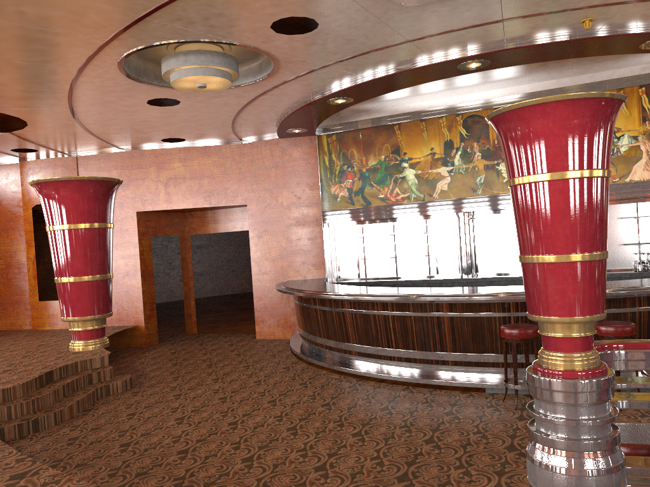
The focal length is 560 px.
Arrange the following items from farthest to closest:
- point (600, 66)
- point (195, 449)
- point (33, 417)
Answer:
point (600, 66) > point (33, 417) > point (195, 449)

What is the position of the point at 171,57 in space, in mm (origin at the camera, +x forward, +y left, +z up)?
(5642, 1543, 1946)

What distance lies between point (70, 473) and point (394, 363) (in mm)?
3617

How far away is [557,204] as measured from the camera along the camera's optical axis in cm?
155

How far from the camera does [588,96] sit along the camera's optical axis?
1.47 meters

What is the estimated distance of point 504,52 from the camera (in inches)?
233

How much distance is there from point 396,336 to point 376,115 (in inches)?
169

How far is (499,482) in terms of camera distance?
12.3ft

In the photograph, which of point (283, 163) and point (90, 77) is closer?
point (90, 77)

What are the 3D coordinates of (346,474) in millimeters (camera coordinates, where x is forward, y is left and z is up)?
(4054, -153, -1606)

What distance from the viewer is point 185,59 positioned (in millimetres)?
5579

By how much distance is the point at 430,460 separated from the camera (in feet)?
13.8

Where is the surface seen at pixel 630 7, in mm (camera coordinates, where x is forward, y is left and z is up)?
(5085, -2761, 2201)

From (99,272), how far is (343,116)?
25.0 ft

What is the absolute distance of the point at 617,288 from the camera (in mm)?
5427

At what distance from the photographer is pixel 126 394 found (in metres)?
6.79

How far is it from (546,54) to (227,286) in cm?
1664

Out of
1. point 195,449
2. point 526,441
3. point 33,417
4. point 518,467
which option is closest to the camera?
point 518,467

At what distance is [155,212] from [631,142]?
7979 millimetres

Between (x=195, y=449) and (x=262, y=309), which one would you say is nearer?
(x=195, y=449)

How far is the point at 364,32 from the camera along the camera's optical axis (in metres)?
5.25

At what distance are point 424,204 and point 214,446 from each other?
18.2ft

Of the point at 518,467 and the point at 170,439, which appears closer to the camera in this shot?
the point at 518,467
